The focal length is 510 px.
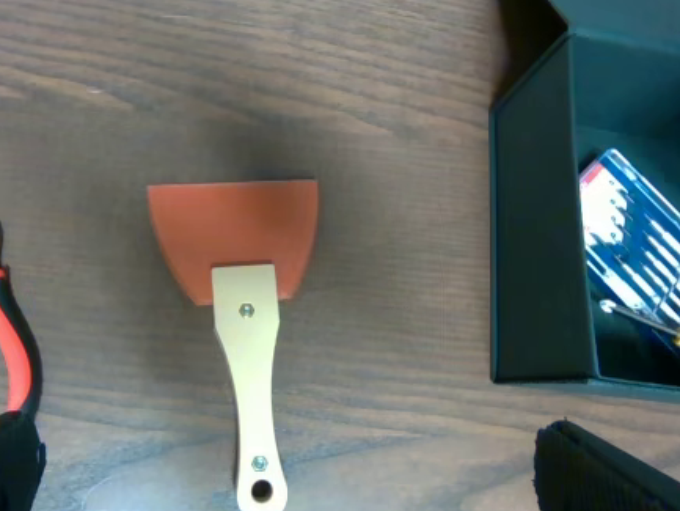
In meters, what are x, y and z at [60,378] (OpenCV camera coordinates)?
(-0.142, 0.062, 0.245)

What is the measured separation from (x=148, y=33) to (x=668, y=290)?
36.1cm

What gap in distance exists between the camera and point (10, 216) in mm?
259

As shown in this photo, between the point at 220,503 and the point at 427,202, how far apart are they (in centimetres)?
20.8

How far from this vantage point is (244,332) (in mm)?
258

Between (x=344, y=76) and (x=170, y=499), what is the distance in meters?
0.268

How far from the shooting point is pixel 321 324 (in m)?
0.285

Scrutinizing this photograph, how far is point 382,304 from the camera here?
0.297 metres

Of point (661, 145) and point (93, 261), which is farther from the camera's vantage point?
point (661, 145)

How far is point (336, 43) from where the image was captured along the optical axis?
13.36 inches

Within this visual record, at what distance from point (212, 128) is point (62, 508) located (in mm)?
218

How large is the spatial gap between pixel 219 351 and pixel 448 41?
0.849 ft

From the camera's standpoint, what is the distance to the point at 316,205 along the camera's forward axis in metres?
0.295

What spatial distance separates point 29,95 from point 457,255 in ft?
0.886

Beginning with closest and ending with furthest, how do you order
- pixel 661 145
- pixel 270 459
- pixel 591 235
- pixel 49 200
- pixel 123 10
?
pixel 270 459
pixel 49 200
pixel 123 10
pixel 591 235
pixel 661 145

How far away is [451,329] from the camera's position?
0.304 m

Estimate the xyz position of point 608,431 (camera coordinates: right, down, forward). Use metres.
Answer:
(0.156, 0.103, 0.310)

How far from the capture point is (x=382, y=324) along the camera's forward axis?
0.965 ft

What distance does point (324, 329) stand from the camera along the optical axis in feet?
0.936

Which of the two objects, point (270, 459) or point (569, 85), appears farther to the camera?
point (569, 85)

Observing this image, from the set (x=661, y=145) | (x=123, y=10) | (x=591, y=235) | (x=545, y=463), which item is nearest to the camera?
(x=545, y=463)

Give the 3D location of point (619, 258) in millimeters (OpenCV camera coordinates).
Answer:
(174, 2, 335)
